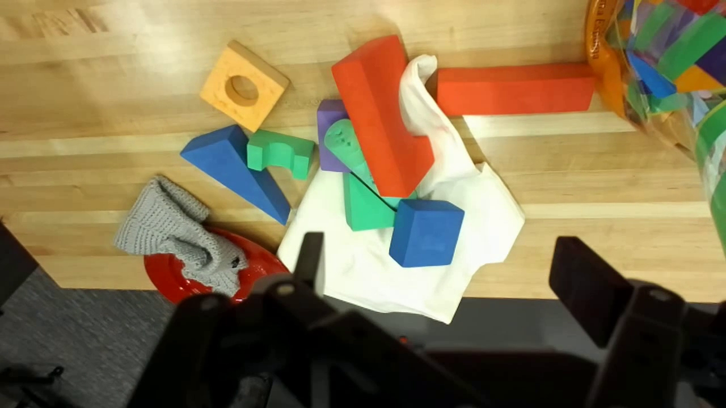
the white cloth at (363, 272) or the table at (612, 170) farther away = white cloth
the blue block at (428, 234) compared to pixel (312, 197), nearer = blue block at (428, 234)
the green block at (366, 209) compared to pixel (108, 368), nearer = green block at (366, 209)
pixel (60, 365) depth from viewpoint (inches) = 140
